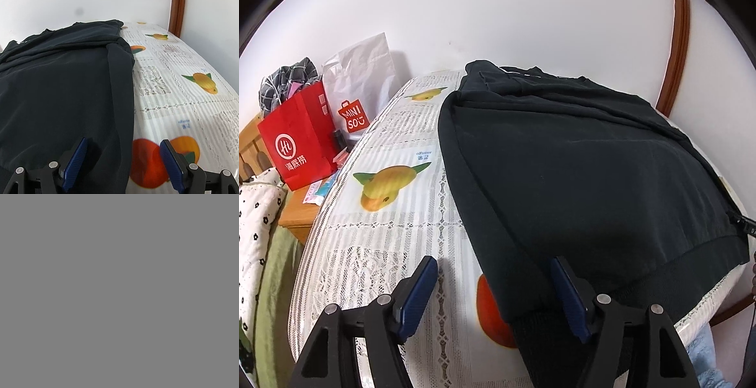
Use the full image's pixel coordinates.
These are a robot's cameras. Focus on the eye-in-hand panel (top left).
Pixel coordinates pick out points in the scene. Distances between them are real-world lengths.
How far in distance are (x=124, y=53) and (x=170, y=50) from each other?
0.128 metres

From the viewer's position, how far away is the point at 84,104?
0.456ft

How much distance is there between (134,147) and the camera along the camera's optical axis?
0.364 ft

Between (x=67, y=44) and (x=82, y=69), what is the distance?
4.61 inches

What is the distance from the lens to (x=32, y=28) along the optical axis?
466 mm

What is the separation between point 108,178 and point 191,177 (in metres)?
0.064

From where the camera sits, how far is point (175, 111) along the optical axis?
0.455ft

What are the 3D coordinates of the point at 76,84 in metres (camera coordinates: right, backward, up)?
(-0.058, -0.162, 0.017)

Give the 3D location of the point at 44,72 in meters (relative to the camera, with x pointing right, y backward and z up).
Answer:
(-0.124, -0.177, 0.042)

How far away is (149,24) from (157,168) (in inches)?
21.29

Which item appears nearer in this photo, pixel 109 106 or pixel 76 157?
pixel 76 157

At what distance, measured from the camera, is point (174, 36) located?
0.366 meters

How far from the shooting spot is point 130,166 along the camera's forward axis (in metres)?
0.098

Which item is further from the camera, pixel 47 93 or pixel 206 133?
pixel 47 93

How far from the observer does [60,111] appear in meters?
0.132

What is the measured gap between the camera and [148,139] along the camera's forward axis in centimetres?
11.6

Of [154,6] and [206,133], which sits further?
[154,6]
